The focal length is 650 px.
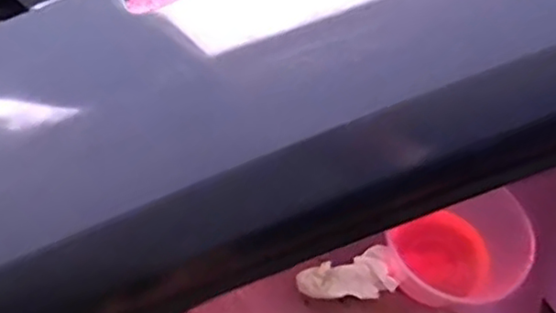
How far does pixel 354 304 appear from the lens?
0.567 m

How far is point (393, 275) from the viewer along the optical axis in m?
0.571

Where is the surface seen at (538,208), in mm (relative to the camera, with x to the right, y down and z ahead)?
(238, 47, 613)

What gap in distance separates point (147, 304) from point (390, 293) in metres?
0.245

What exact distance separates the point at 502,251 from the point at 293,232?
9.39 inches

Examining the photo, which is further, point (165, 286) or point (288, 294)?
point (288, 294)

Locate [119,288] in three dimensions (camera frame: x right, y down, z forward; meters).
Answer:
(-0.097, 0.081, 0.395)

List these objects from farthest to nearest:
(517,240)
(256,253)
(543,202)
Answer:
(543,202)
(517,240)
(256,253)

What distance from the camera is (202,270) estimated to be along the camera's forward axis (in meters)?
0.398

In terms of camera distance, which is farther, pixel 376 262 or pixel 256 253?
pixel 376 262

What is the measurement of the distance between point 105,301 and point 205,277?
63 millimetres

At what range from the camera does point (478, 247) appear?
572 millimetres

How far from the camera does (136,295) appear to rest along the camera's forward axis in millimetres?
399

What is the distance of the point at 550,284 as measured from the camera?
570 mm

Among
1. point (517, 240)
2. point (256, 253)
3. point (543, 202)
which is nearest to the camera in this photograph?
point (256, 253)

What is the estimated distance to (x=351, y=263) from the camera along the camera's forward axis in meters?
0.564

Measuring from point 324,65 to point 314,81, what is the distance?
11mm

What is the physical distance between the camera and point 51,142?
2.046 feet

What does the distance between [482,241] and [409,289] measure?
75 mm

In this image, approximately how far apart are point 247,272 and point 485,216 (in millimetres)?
258

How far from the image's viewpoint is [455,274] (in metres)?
0.565

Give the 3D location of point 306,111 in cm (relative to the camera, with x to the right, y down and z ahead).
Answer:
(1.6, -2.7, 38.1)
